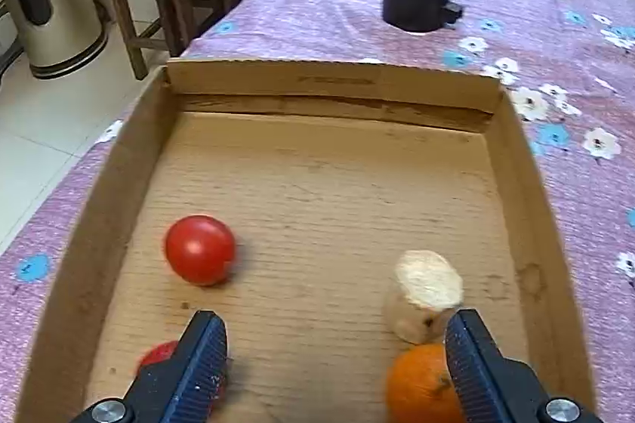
**Question:** In three-dimensional space, how far apart are the red tomato @ column 200, row 247 and the cardboard tray @ column 330, row 169? Give it in centimeters. No need to be exact. Just the number.
**Answer:** 9

**Question:** I'd like the distance from the camera to the red tomato @ column 200, row 247. Give it in centimeters. No need to be exact. Just the number.
**Answer:** 19

**Question:** Please work out how wide the red tomato @ column 200, row 247 is. Give it in centimeters. No need to be exact. Just the number.
**Answer:** 3

